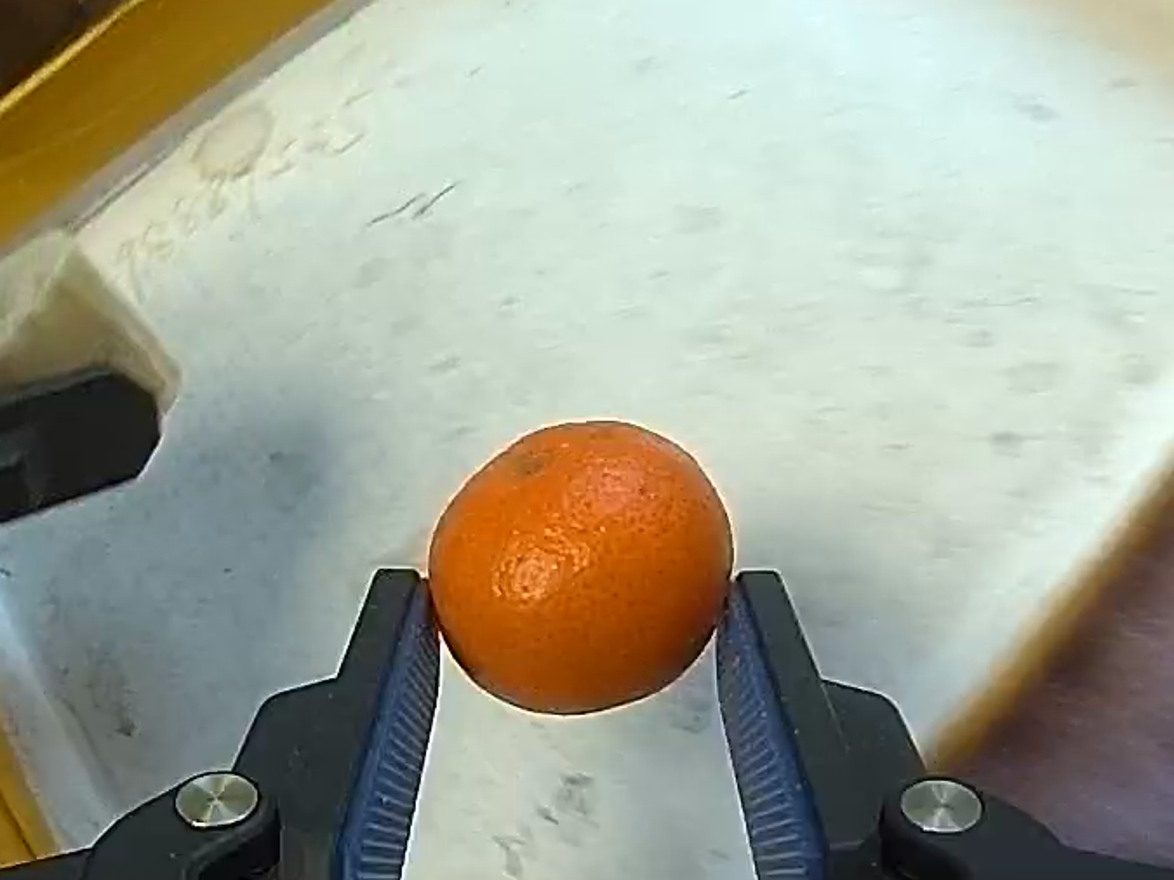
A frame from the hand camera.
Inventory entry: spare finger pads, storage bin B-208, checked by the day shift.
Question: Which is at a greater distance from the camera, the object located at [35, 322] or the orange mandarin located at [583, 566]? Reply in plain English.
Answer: My answer is the object located at [35, 322].

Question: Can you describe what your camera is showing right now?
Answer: A round orange citrus fruit sits between my two black gripper fingers, which have ribbed blue pads. Below is a pale, scuffed surface with yellowish-brown edging, and a pale object with a black end is at the left edge.

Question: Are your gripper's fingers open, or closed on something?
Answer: Closed on a fruit

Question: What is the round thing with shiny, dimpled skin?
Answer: An orange citrus fruit, like a mandarin

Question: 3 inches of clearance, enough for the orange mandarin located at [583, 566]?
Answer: yep

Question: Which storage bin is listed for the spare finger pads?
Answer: The spare finger pads are listed in storage bin B-208.

